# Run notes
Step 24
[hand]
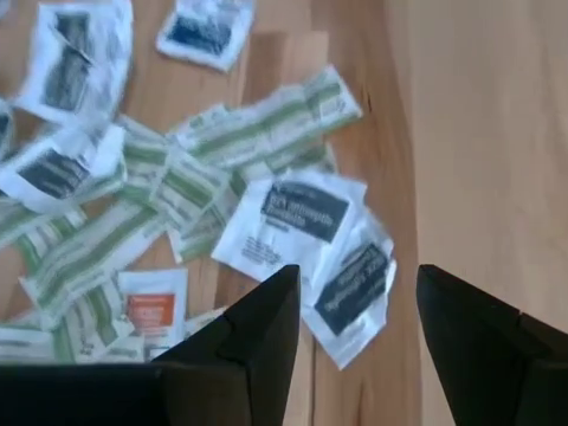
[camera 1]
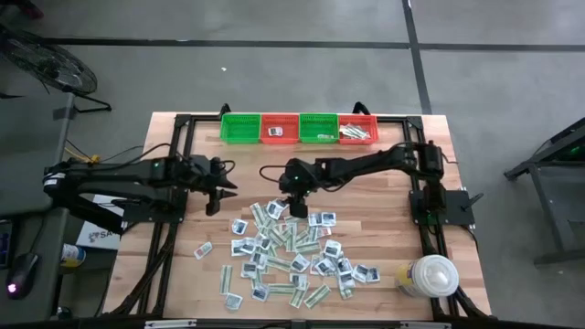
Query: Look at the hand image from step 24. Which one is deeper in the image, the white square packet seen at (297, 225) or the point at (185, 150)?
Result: the point at (185, 150)
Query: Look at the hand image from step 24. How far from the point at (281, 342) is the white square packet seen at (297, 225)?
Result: 3.6 in
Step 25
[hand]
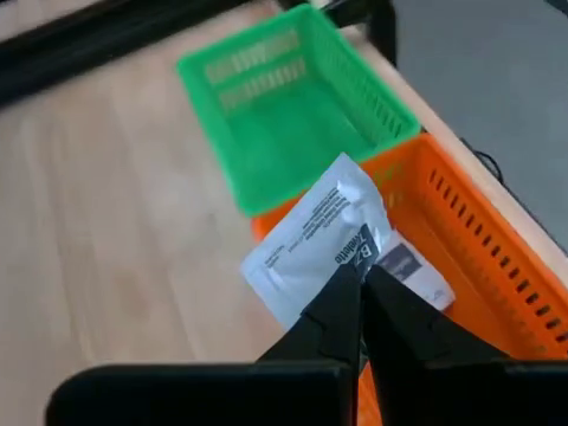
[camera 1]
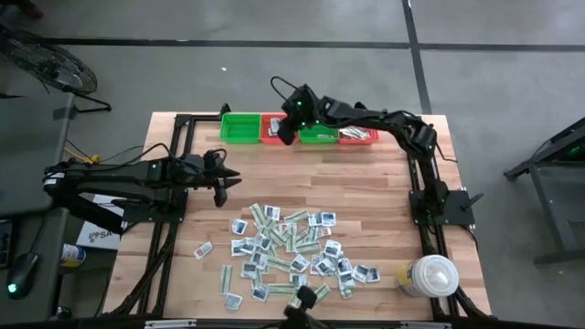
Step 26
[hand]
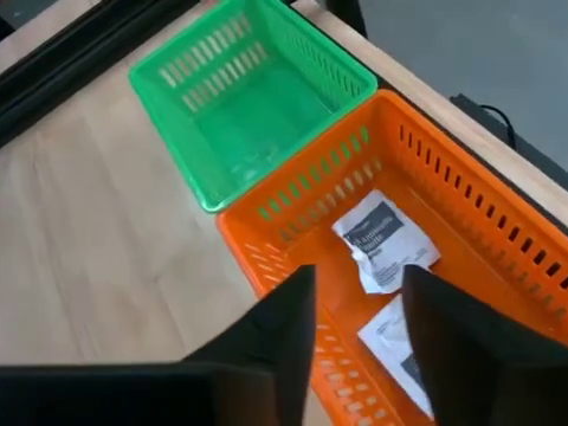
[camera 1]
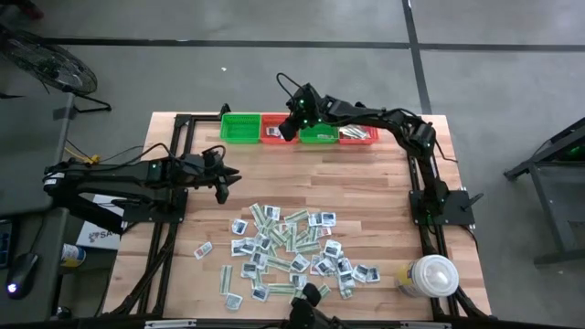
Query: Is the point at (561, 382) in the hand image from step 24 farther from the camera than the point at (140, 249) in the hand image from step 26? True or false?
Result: false
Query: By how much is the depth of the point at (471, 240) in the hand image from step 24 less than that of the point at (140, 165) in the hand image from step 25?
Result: 6.6 in
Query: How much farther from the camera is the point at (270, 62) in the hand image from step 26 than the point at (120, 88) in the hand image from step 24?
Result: 3.7 in
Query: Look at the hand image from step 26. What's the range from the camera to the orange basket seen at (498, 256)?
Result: 7.0 in
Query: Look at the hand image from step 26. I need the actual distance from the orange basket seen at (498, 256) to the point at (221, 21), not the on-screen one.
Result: 9.6 in
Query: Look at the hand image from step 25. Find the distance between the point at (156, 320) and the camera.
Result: 10.1 in
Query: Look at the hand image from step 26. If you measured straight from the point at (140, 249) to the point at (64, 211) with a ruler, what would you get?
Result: 3.7 in
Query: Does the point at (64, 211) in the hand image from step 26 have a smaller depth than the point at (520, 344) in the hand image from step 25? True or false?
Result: false
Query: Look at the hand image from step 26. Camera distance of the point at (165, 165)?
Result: 12.4 in
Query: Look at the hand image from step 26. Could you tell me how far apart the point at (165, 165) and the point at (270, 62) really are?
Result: 4.6 in
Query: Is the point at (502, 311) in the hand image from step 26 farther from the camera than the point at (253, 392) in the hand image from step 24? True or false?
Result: true
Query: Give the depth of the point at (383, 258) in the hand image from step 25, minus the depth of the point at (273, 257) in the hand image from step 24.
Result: 2.4 in
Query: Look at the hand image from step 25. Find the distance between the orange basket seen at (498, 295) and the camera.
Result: 7.7 in
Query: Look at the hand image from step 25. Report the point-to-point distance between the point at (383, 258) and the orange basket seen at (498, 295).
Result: 2.6 in
